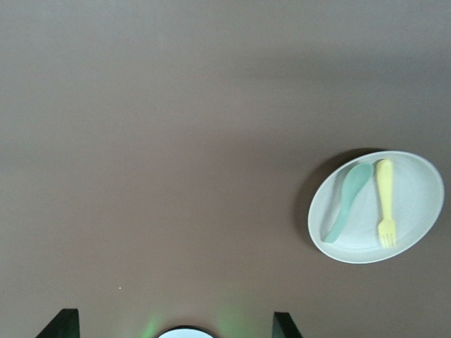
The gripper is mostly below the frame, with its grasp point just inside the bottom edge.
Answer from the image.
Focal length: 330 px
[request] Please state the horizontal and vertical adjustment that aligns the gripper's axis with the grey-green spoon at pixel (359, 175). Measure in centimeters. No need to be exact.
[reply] right: 25 cm, then up: 8 cm
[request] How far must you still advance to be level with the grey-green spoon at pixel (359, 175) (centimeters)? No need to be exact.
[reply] 33 cm
